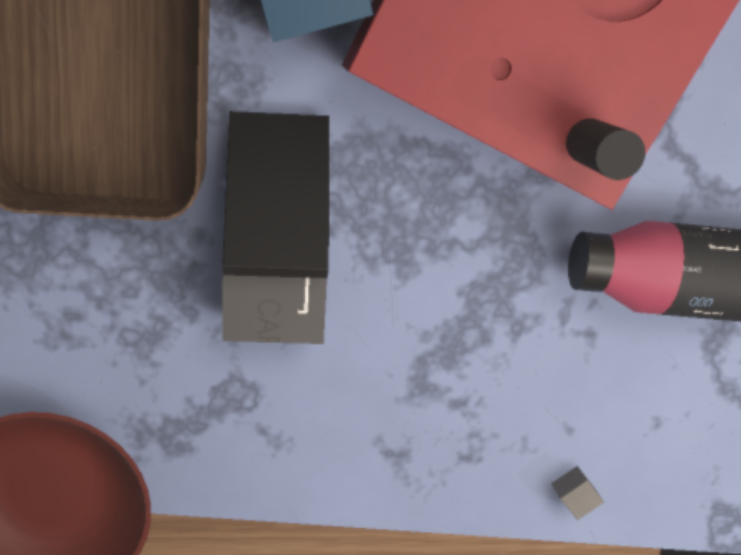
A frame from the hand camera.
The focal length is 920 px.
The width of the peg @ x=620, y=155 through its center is 2.1 cm.
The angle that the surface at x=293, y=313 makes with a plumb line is 90 degrees.
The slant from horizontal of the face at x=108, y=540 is 41 degrees.
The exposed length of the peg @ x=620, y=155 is 4.3 cm.
